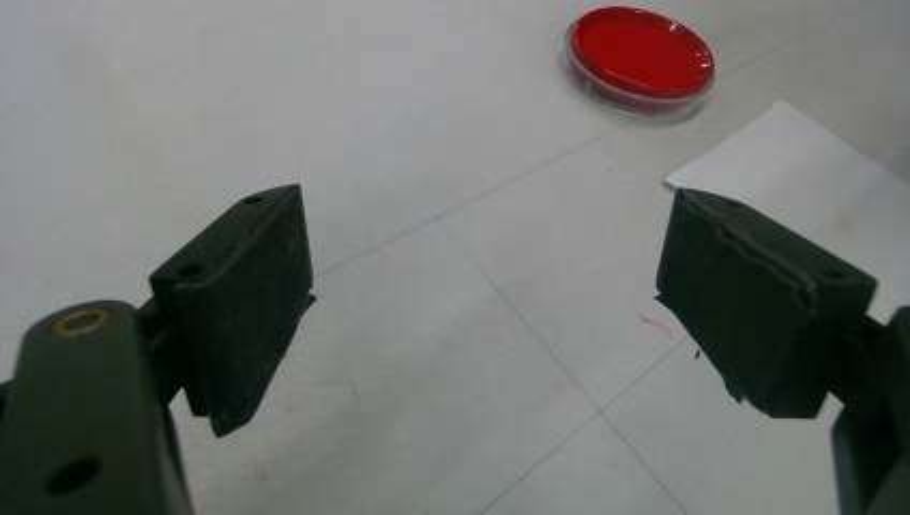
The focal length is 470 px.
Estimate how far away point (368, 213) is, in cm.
18.2
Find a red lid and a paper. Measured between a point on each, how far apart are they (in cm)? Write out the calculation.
Red lid: pixel (636, 48), depth ~ 24.7 cm
Paper: pixel (782, 166), depth ~ 22.5 cm
Difference in the image plane ~ 9.2 cm
Depth difference = 24.7 - 22.5 = 2.2 cm
Distance = sqrt(difference in the image plane**2 + depth difference**2) = sqrt(9.2**2 + 2.2**2) = 9.5 cm
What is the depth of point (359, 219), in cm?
18.0
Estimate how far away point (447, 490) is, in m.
0.131
